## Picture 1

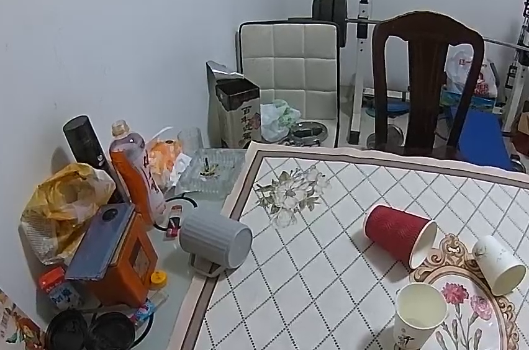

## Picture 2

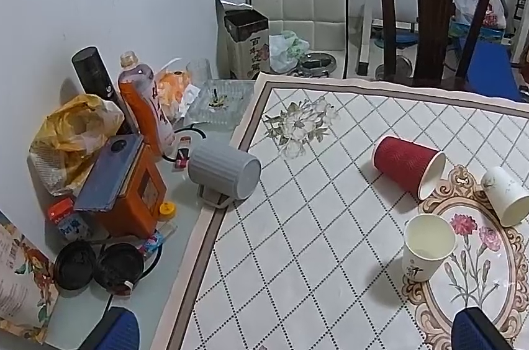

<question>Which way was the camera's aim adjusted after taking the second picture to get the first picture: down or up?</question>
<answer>up</answer>
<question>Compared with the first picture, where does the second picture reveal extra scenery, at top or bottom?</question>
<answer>bottom</answer>
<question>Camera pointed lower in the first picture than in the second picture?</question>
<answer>no</answer>
